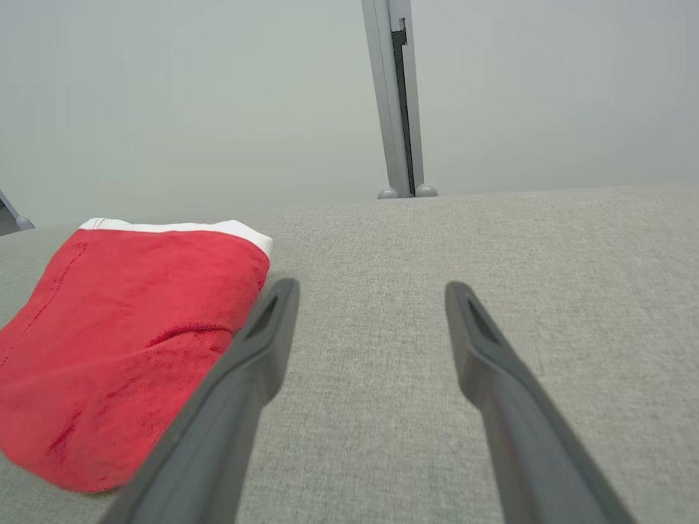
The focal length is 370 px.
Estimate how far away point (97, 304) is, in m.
0.22
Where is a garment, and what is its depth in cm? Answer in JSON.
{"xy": [77, 384], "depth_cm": 16.9}
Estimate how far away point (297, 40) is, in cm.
56.4
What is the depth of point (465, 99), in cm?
57.4
